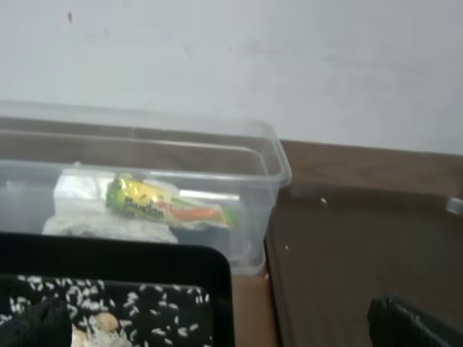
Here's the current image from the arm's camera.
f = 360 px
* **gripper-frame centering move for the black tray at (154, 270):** 5.5 cm left / 12.7 cm down
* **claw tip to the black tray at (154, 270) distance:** 22.4 cm
